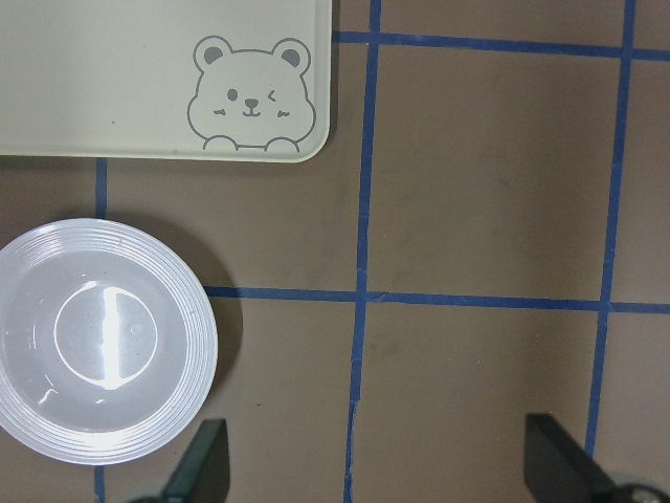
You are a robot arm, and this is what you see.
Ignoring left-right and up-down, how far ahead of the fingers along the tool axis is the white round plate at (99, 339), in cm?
About 29.2cm.
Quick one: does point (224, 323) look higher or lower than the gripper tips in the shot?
Higher.
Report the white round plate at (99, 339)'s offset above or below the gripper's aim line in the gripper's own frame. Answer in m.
0.057m down.
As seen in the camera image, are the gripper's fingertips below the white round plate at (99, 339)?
Yes.
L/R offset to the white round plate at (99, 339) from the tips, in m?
0.236m left.
